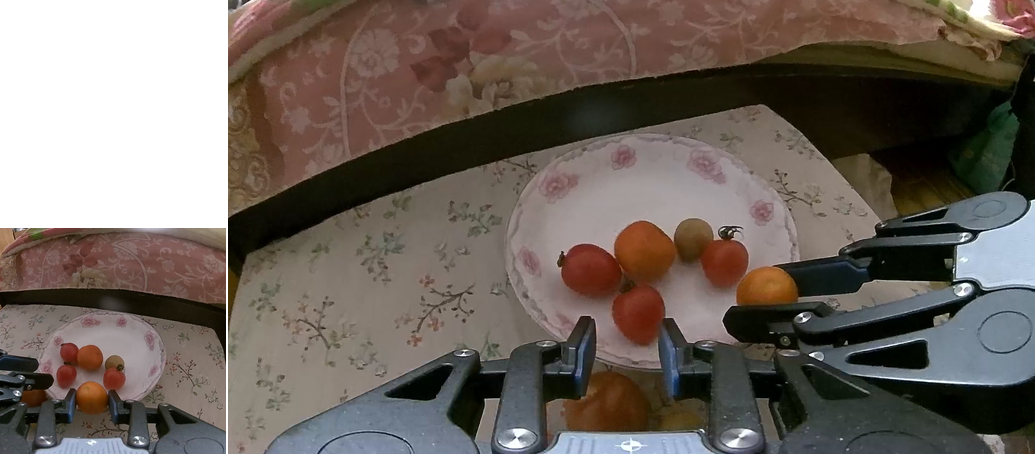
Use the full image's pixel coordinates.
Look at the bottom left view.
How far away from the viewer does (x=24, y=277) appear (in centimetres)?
36.1

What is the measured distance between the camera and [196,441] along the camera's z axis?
0.046 m

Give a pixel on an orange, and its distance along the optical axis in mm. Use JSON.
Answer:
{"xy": [92, 397], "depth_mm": 126}

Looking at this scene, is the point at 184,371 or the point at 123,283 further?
the point at 123,283

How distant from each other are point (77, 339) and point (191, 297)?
218 millimetres

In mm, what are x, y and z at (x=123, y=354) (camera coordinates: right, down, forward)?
(17, 21, 248)

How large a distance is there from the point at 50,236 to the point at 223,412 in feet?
1.479

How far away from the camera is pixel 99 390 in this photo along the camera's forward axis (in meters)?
0.131

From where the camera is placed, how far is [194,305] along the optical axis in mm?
270

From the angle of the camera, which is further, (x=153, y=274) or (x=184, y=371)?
(x=153, y=274)

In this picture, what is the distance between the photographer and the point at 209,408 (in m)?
0.177

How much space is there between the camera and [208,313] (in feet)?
0.877

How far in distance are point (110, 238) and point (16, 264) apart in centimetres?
27.0

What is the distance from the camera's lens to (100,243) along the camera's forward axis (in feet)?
0.894

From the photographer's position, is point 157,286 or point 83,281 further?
point 83,281

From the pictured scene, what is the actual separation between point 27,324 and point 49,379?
0.785 ft

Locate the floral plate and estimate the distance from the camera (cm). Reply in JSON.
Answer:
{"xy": [133, 339], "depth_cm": 26.2}

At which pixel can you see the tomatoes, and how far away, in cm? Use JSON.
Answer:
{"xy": [114, 378], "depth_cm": 18.9}

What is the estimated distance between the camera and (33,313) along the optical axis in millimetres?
371

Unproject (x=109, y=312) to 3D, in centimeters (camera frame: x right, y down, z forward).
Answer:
(-0.7, -5.2, 28.6)
